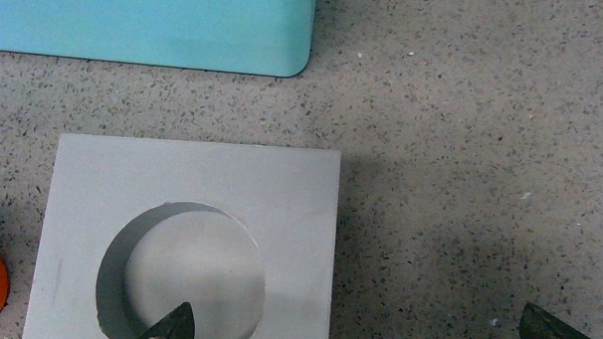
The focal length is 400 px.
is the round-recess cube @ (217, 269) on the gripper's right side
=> no
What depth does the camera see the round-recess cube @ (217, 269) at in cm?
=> 12.3
